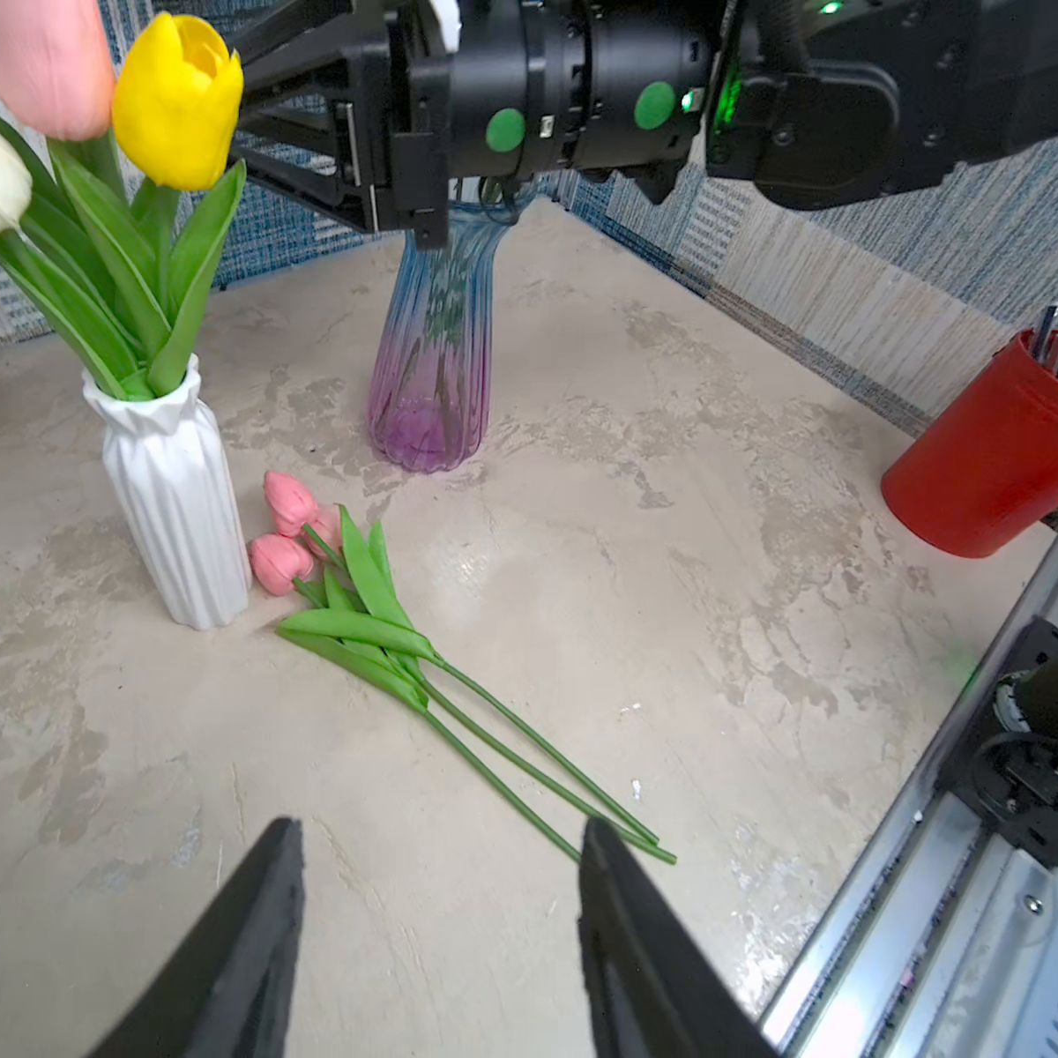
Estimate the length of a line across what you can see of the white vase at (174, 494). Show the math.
True size ≈ 5.8 cm
Endpoints: (122, 509), (230, 479)
Size in pixels = sqrt((230 - 122)^2 + (509 - 479)^2) = 112 px
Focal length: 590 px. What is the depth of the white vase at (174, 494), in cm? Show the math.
Distance from the camera = focal length * true size / size in pixels = 590 * 5.8 / 112 = 30.6 cm
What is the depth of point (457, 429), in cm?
48.9
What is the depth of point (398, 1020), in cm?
28.9
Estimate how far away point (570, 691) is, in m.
0.40
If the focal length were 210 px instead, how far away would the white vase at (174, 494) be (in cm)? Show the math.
Distance from the camera = focal length * true size / size in pixels = 210 * 5.8 / 112 = 10.9 cm
